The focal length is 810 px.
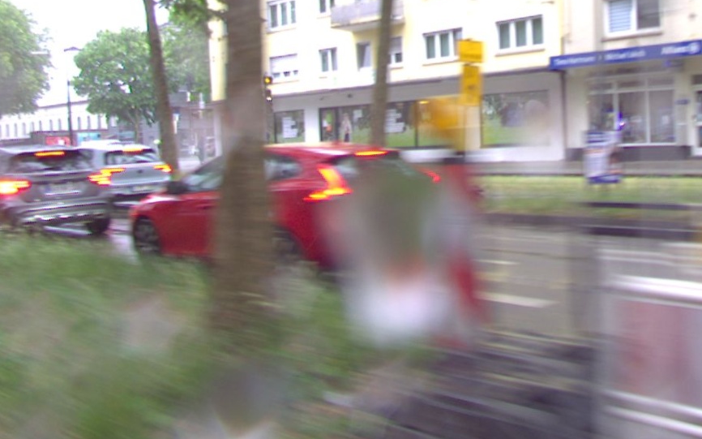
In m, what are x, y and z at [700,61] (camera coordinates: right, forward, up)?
(11.08, 24.09, 4.85)

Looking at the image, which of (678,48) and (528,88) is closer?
(678,48)

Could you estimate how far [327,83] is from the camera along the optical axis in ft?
119

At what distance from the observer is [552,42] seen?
28.4 meters

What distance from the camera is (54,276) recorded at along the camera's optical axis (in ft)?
25.9

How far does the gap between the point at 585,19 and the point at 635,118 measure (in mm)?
5620

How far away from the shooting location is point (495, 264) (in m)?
8.94

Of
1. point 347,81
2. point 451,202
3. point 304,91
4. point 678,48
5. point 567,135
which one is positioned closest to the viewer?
point 451,202

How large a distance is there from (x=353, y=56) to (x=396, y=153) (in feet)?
96.5

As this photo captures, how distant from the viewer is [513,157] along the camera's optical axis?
30.3m

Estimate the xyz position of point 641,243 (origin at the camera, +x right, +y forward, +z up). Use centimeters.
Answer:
(142, 383, -12)

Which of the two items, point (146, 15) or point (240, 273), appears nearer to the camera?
point (240, 273)

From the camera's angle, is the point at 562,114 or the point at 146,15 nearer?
the point at 146,15

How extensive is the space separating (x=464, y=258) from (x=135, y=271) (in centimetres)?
361

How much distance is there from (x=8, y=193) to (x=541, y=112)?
64.6 feet

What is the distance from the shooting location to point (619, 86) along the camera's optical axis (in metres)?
26.8

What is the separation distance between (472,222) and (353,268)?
4059mm

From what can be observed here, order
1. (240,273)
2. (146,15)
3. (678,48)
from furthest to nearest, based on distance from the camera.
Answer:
(678,48)
(146,15)
(240,273)

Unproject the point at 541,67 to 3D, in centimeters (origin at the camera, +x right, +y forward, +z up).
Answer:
(703, 2885, 539)

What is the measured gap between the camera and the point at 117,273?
7.96 metres

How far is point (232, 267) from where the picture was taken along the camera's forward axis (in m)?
8.57

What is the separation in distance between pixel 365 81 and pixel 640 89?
11.5 meters

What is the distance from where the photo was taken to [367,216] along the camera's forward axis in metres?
7.60
